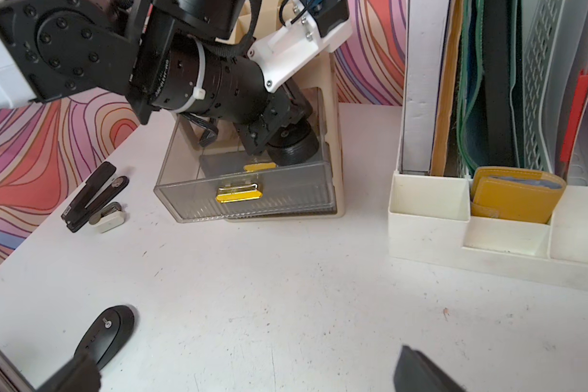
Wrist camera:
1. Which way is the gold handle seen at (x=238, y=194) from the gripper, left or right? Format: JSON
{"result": "left"}
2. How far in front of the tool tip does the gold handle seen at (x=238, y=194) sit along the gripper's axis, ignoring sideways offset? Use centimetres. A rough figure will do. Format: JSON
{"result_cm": 23}
